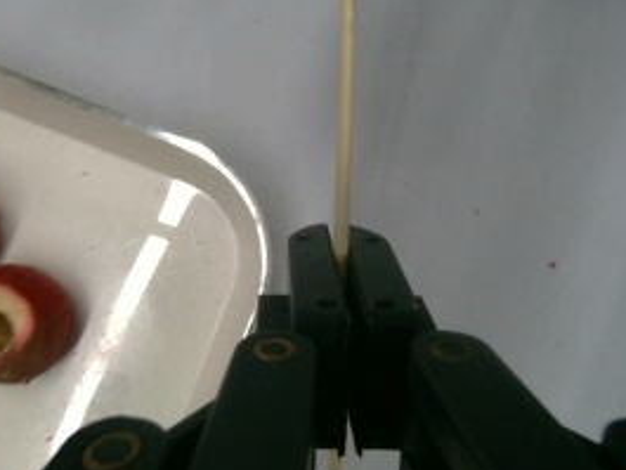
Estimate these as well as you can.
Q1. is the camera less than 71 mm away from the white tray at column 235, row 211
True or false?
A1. false

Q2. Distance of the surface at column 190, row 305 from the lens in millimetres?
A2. 135 mm

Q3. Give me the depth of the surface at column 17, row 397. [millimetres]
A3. 130 mm

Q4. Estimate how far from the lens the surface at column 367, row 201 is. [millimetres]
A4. 142 mm

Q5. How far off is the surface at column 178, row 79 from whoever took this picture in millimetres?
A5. 139 mm

